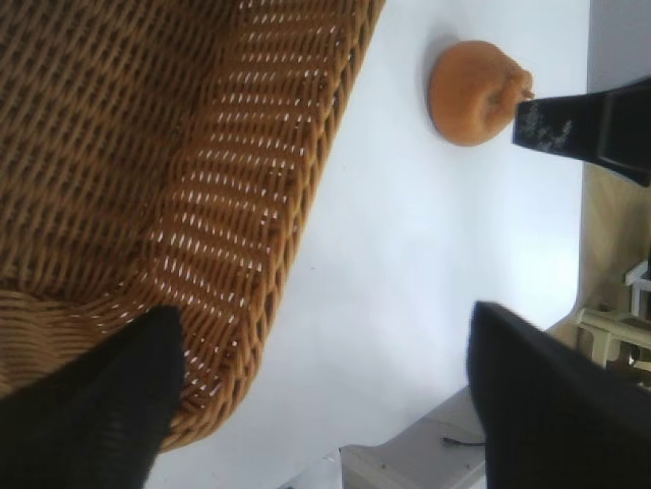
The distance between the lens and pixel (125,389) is 9.2cm.
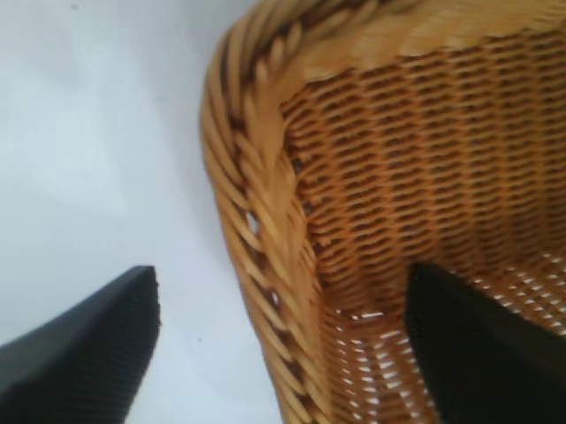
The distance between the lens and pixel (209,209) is 19.9cm.
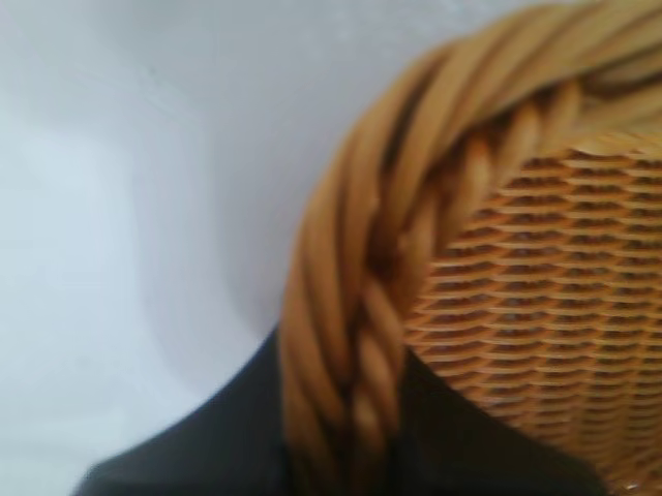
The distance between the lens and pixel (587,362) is 19.0cm.
